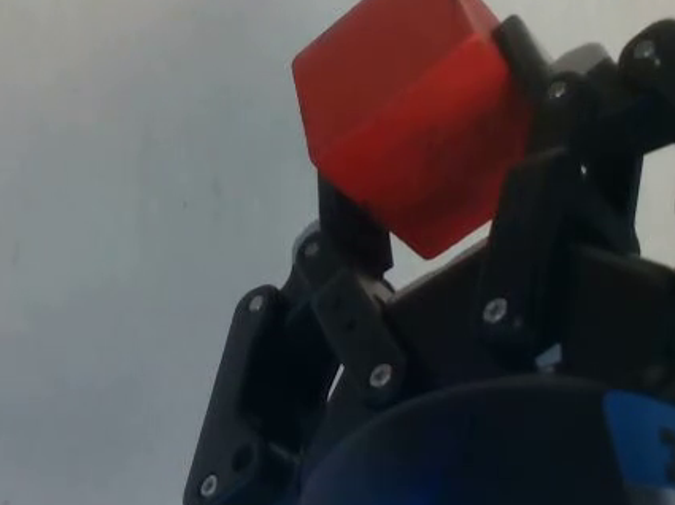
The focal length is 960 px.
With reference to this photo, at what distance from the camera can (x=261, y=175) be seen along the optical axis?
1.457 ft

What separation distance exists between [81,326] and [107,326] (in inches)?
0.48

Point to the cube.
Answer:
(415, 99)

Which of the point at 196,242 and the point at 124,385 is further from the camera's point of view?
the point at 124,385

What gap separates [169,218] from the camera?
450 millimetres

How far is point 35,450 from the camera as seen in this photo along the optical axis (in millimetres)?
518

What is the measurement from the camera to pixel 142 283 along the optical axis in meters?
0.468

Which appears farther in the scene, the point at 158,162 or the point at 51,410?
the point at 51,410

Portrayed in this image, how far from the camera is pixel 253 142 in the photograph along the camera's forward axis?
1.424 feet

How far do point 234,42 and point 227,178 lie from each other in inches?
2.61

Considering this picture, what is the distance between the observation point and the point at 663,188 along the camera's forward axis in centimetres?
47.9

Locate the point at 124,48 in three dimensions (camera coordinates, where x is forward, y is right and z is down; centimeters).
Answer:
(40.1, -8.8, -8.5)

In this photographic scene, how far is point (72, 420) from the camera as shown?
51.0cm

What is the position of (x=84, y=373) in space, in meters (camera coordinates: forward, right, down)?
(0.494, -0.129, 0.062)

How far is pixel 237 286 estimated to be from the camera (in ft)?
1.567

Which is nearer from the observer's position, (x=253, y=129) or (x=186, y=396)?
(x=253, y=129)

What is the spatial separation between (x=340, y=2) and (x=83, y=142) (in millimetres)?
127
